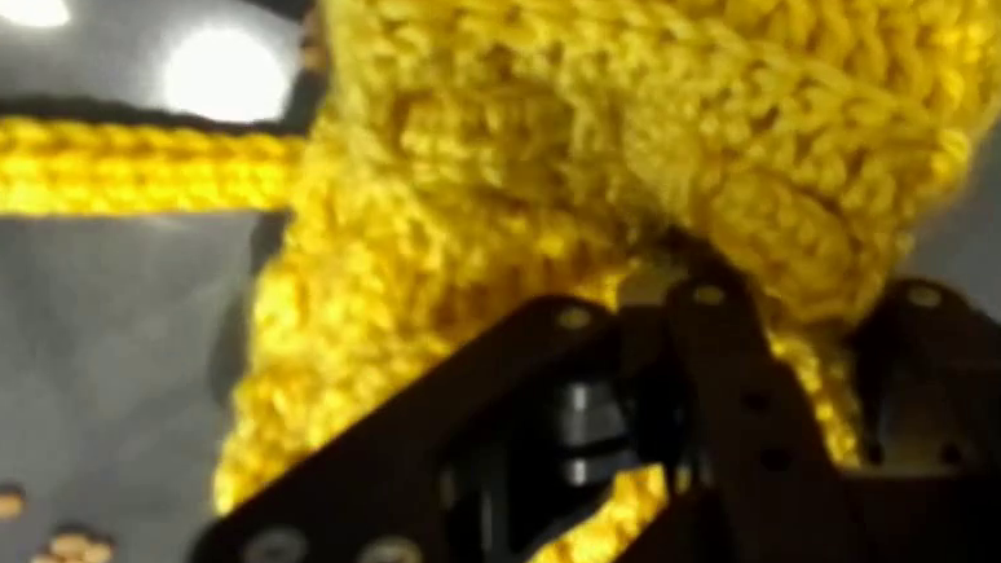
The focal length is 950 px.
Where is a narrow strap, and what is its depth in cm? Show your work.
Pixel: (26, 170)
Opposite edges: (34, 119), (35, 216)
Apparent size = sqrt((35 - 34)^2 + (216 - 119)^2) = 97 px
Physical size: about 1.5 cm
Distance = focal length * physical size / apparent size = 950 * 1.5 / 97 = 14.7 cm
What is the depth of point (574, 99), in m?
0.125
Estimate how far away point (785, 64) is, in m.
0.121
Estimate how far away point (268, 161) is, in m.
0.159
